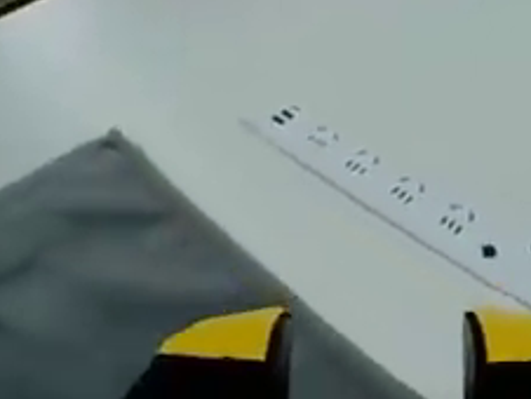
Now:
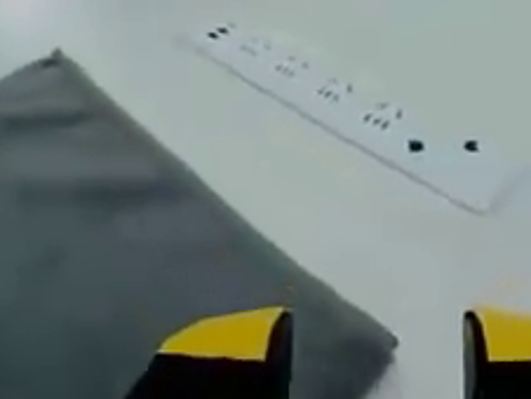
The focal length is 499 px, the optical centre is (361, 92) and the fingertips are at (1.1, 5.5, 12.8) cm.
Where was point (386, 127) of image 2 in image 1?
[460, 231]
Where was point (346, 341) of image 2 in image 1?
out of view
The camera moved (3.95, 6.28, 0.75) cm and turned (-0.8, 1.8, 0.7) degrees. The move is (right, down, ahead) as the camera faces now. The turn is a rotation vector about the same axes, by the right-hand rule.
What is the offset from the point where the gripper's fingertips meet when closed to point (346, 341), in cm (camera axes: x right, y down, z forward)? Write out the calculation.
In image 1: out of view, so can't triangulate
Estimated depth ~ 19.5 cm
Right of the camera ~ -0.7 cm
Down from the camera ~ 10.7 cm
Offset = (right, down, depth) - fingertips = (-0.7, 10.7, 19.5) - (1.1, 5.5, 12.8) = (-1.8, 5.2, 6.7) cm
If I closed now, would that point be between the fingertips? no
